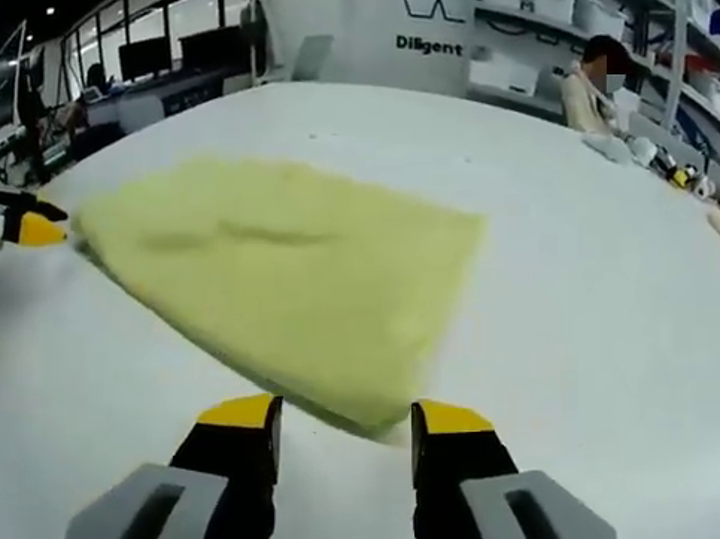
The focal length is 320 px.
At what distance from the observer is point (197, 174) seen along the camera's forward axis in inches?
12.48

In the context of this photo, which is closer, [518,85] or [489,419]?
[489,419]

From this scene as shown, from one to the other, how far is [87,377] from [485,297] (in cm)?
26.4

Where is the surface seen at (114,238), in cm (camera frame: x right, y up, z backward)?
(-20.6, 2.4, -20.6)

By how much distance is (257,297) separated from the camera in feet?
0.596

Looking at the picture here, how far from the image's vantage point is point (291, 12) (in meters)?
1.808

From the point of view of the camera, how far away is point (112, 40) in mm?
2854

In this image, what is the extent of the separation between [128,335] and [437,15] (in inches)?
105.96

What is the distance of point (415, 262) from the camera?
21.1cm

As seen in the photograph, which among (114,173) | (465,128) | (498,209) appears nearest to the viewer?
(498,209)

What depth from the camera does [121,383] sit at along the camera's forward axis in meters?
0.132

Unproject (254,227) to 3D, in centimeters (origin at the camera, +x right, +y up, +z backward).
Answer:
(-8.3, 3.3, -23.8)

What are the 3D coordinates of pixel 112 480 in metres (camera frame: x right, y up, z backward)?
(-0.115, -0.106, -0.090)

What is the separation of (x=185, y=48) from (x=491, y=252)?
4094 mm

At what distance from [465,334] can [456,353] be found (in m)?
0.016

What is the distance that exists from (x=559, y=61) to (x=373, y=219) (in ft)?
8.648

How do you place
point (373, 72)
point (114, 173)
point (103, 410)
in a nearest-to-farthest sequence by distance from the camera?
point (103, 410) < point (114, 173) < point (373, 72)

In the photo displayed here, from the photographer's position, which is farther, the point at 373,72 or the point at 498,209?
the point at 373,72

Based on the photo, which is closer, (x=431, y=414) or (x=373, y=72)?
(x=431, y=414)

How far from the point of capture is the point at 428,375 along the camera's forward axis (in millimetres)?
158

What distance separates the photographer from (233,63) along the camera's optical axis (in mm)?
2087

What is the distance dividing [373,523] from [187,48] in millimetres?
4176

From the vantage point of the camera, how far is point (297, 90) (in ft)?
2.640
